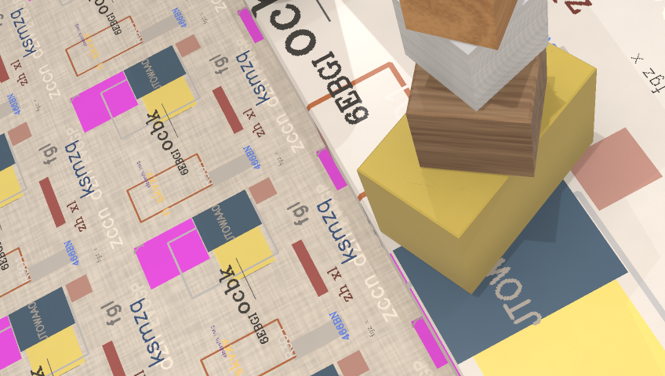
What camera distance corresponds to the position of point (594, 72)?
48.0 cm

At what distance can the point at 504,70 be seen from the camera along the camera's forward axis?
1.365 ft

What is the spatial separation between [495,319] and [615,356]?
0.059m

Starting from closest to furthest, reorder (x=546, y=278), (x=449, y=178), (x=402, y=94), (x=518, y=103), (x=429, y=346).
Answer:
(x=518, y=103)
(x=449, y=178)
(x=546, y=278)
(x=402, y=94)
(x=429, y=346)

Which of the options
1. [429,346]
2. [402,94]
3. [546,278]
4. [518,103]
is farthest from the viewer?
[429,346]

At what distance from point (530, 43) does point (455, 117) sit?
0.138 feet

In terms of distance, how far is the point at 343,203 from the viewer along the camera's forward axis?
125.9 cm

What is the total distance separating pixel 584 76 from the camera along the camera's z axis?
478 millimetres

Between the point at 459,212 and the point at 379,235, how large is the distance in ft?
0.303

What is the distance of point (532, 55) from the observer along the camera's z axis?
425mm

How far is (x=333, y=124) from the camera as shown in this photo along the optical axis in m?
0.579

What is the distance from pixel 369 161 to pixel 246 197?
818mm

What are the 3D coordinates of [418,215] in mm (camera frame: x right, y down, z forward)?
(39, 13, 471)

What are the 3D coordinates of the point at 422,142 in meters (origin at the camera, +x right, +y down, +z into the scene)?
(0.039, -0.020, 0.450)

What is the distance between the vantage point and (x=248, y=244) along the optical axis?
1.260m

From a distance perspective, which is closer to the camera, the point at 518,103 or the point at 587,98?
the point at 518,103

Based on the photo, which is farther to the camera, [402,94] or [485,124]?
[402,94]

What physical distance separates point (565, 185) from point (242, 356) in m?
0.726

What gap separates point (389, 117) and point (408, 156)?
0.325 ft

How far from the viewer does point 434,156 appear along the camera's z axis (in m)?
0.460

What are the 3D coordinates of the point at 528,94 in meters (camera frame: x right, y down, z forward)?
(0.079, -0.038, 0.422)

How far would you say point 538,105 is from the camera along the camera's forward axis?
445 mm
